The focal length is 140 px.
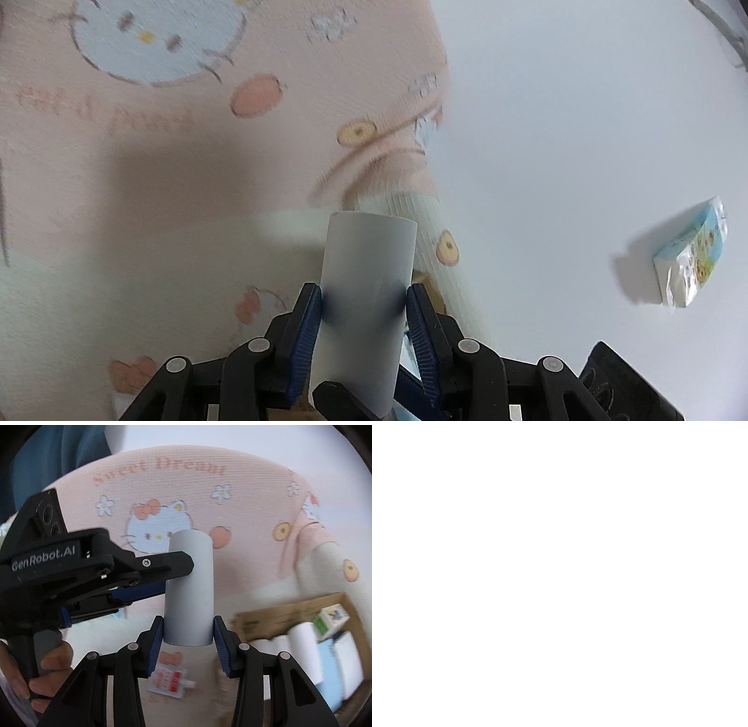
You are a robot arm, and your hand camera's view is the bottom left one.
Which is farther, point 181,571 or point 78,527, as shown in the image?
point 78,527

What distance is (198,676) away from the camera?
28.0 cm

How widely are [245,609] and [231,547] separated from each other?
0.19 m

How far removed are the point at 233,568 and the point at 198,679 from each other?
32.1cm

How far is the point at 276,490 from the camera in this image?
267 millimetres

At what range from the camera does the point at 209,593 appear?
0.398ft

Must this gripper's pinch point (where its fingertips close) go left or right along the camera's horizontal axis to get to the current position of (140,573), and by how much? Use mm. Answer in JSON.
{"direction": "left", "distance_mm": 29}

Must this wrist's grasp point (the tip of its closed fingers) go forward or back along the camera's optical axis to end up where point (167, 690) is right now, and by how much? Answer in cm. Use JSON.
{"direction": "forward", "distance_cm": 12.3}

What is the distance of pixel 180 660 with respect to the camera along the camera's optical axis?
30.9cm

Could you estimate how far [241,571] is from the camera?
1.343 ft

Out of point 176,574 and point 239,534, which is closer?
point 176,574

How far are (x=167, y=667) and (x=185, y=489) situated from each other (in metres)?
0.43

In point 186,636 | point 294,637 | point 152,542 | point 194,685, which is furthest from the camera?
point 152,542

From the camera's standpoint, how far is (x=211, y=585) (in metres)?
0.13

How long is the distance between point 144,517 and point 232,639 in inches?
13.34

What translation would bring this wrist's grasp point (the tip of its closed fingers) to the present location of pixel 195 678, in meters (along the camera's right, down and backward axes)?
(0.020, 0.193, -0.147)

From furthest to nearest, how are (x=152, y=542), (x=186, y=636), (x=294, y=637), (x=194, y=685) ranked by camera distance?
(x=152, y=542)
(x=194, y=685)
(x=294, y=637)
(x=186, y=636)

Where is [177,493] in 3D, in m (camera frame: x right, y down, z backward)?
(-0.023, -0.213, -0.307)

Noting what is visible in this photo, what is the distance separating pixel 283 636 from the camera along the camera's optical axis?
19.1 centimetres

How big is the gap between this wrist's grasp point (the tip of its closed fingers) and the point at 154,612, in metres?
0.30

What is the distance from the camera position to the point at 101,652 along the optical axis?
307mm

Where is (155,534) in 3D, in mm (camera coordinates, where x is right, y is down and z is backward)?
(-82, -118, -355)

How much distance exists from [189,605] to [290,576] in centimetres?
40.6

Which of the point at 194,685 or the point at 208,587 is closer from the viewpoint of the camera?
the point at 208,587

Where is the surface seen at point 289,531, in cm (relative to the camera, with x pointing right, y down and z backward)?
(28.9, -13.7, -31.0)

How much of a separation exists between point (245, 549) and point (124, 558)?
374mm

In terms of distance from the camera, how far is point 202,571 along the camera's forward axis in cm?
12.3
